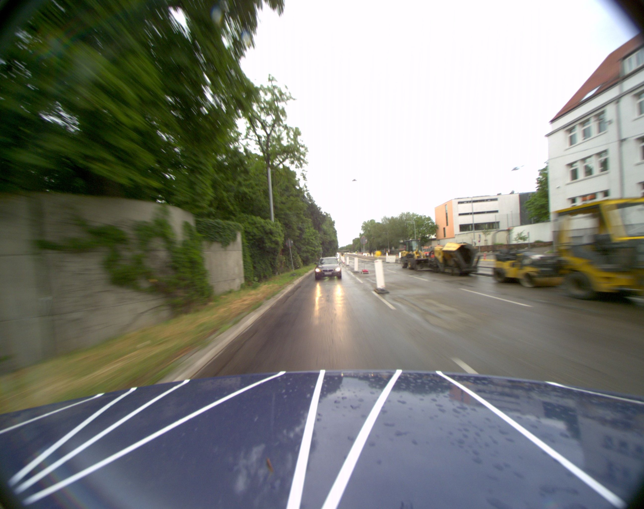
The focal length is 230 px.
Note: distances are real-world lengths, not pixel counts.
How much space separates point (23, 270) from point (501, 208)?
75.9 meters

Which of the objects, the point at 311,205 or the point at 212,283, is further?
the point at 311,205

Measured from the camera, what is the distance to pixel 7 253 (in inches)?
207

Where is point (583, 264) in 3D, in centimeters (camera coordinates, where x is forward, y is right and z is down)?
(628, 722, 22)

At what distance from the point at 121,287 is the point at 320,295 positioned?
622cm

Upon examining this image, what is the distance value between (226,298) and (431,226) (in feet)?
232

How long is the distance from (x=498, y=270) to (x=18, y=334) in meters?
15.8

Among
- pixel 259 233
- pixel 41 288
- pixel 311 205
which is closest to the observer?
pixel 41 288

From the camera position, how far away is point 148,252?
22.3 feet

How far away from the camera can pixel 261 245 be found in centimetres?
1595

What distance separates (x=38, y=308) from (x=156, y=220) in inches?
129

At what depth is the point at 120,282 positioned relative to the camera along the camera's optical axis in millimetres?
6172

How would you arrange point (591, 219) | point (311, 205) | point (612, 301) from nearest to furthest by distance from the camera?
point (612, 301), point (591, 219), point (311, 205)

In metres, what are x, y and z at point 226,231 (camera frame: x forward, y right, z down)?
(11.56, -4.92, -1.28)

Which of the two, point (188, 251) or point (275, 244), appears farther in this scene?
point (275, 244)

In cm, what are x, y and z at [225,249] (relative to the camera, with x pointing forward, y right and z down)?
(1146, -493, -38)

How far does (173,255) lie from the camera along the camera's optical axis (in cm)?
736

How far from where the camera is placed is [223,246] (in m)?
11.3

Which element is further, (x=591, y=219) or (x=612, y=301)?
(x=591, y=219)

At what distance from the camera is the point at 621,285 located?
18.5 ft

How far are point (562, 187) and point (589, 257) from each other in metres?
28.4

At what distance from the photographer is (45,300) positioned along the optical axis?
547cm

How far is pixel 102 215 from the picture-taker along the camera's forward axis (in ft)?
19.9
